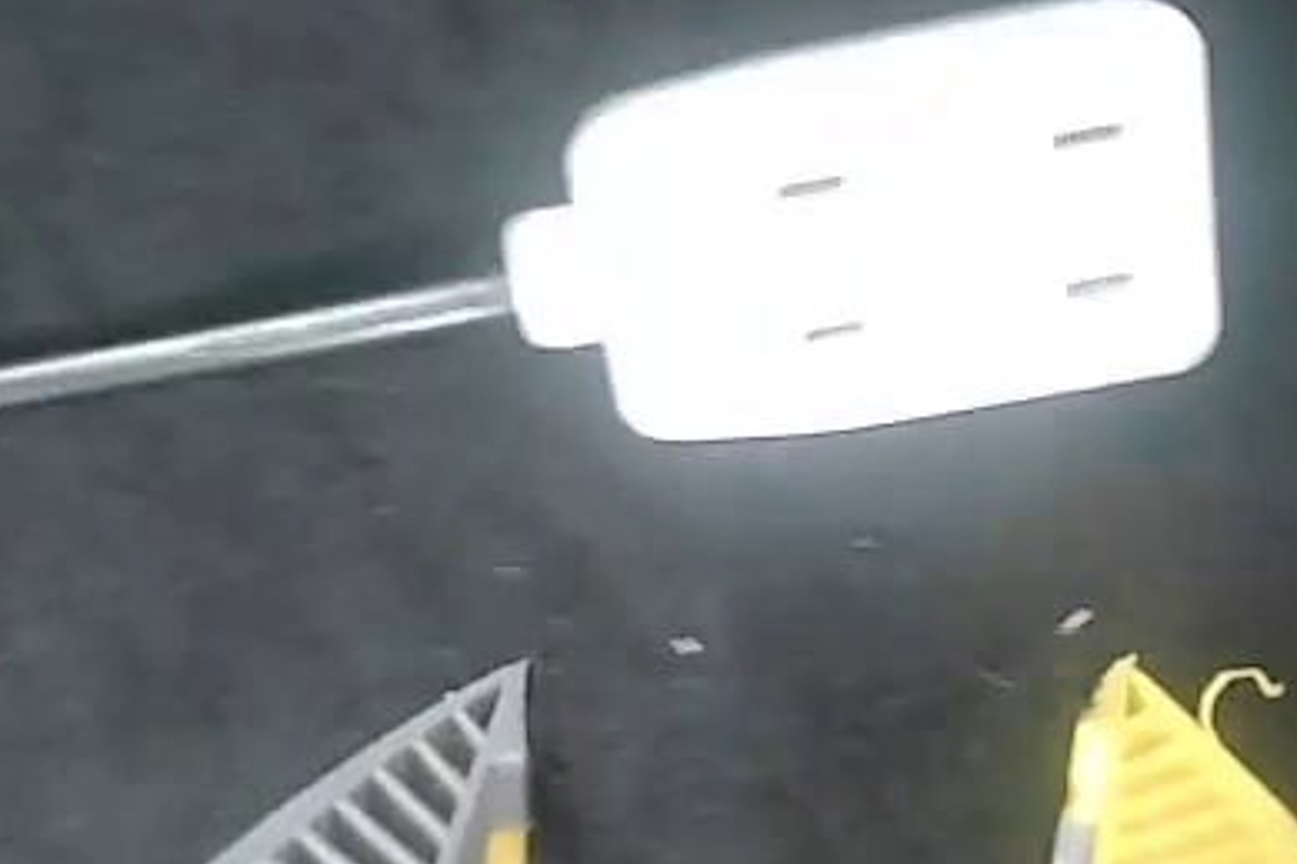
Need the white outlet socket's length. Answer: approximately 6.0 cm
Set the gripper width for the white outlet socket: how wide is it? Answer: approximately 3.1 cm
